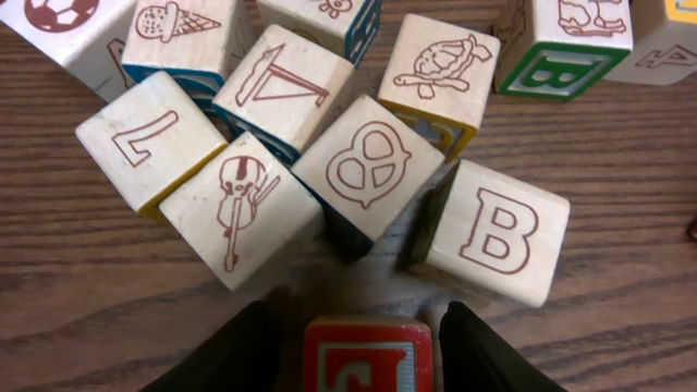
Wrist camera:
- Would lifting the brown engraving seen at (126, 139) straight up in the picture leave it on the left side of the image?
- yes
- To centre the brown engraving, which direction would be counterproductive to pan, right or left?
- right
